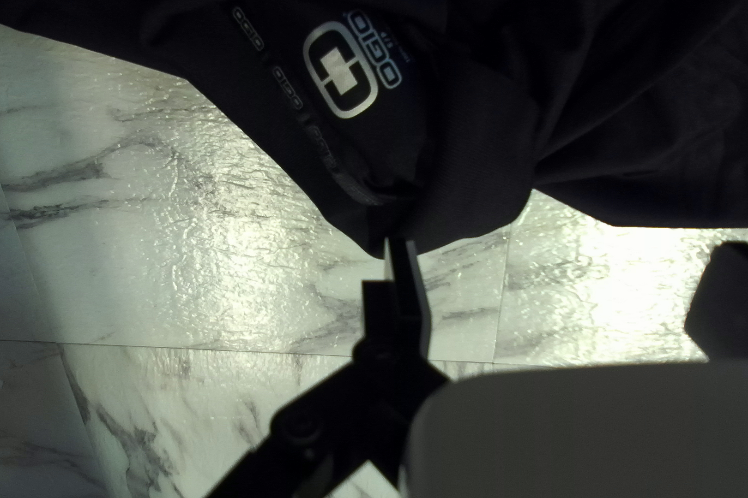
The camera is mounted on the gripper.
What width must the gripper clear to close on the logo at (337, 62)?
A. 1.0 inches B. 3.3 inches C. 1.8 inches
A
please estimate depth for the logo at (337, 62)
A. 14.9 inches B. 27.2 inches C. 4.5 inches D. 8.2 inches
D
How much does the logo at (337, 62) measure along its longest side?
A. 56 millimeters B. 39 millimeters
B
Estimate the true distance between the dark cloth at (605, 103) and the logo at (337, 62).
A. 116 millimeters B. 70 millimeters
A
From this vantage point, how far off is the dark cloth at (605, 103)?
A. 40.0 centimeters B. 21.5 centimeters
B
